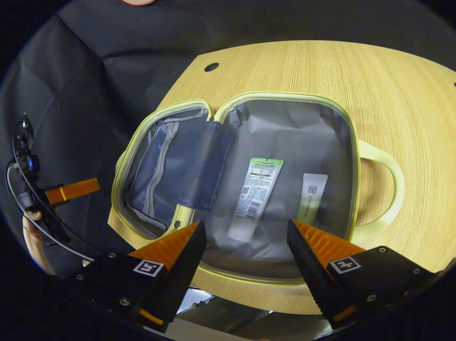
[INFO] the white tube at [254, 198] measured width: 4 centimetres
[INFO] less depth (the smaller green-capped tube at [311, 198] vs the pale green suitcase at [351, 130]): The pale green suitcase
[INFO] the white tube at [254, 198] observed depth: 25 centimetres
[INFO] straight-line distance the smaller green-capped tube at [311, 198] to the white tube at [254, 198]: 8 centimetres
